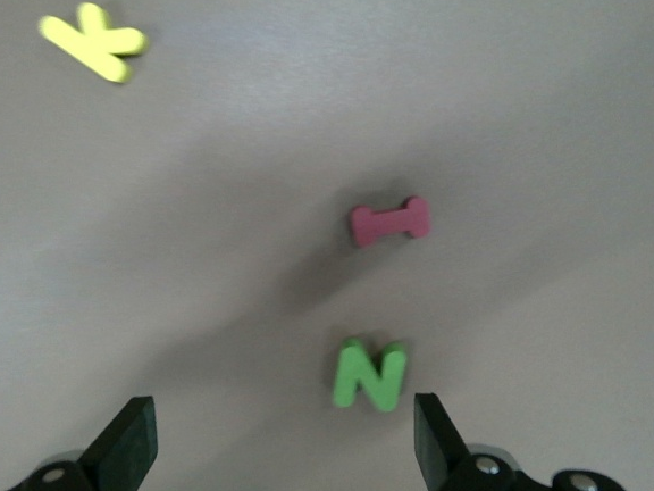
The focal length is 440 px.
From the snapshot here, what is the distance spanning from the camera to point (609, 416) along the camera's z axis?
225mm

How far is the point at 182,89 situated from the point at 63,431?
174 mm

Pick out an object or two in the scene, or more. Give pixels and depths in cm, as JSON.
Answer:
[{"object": "dark red letter", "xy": [390, 222], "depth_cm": 18.6}]

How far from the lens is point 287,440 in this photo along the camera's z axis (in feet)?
0.72

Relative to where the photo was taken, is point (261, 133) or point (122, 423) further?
point (261, 133)

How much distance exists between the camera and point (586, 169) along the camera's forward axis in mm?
191

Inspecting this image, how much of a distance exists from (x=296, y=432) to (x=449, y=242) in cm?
11.9

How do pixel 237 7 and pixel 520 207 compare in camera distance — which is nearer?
pixel 237 7

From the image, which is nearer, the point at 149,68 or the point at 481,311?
the point at 149,68

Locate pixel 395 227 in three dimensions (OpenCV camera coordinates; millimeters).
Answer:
(29, -7, 186)

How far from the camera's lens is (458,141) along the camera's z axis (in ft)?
0.61

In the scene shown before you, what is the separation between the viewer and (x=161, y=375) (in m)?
0.21

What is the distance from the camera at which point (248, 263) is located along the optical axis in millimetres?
195

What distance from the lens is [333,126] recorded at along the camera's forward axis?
7.13 inches

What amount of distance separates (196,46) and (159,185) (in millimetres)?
58

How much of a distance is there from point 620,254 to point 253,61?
0.18 m

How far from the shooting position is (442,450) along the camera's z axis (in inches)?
4.57

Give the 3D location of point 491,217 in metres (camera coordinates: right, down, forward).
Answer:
(0.072, -0.012, 0.195)
